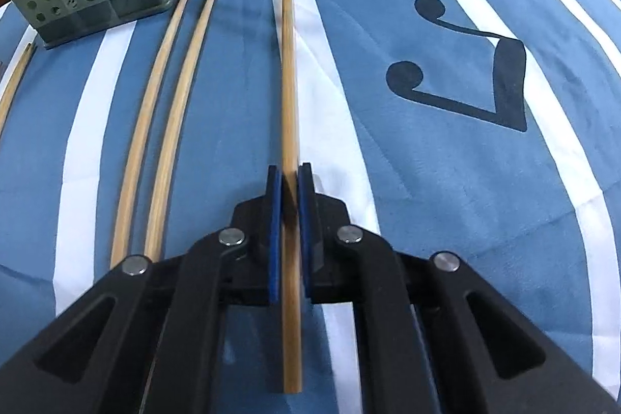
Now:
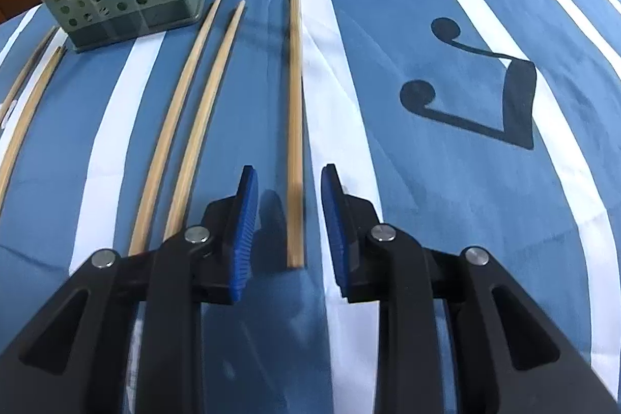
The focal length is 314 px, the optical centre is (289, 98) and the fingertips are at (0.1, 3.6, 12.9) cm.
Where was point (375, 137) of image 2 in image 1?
[362, 123]
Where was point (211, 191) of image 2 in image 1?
[193, 189]
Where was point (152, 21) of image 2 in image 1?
[122, 11]
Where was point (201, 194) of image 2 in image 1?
[181, 193]
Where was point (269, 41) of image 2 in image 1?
[244, 25]
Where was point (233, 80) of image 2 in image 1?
[208, 68]
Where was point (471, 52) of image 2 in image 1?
[457, 31]
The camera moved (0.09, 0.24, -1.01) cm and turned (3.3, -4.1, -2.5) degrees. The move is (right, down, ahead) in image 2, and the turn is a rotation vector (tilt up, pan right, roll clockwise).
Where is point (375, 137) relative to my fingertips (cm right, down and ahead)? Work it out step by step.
In image 1: (362, 123)
Lens distortion: too large to triangulate
Estimated depth: about 14.8 cm
Right of the camera: about 4.2 cm
Down from the camera: about 1.9 cm
Offset = (right, down, depth) - fingertips = (4.2, 1.9, 14.8) - (0.1, 3.6, 12.9) = (4.1, -1.7, 1.9) cm
Between the fingers? no
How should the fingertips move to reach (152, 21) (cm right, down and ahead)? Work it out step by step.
In image 1: (122, 11)
Lens distortion: too large to triangulate
Estimated depth: about 22.2 cm
Right of the camera: about -10.6 cm
Down from the camera: about -6.0 cm
Offset = (right, down, depth) - fingertips = (-10.6, -6.0, 22.2) - (0.1, 3.6, 12.9) = (-10.7, -9.6, 9.3) cm
Between the fingers? no
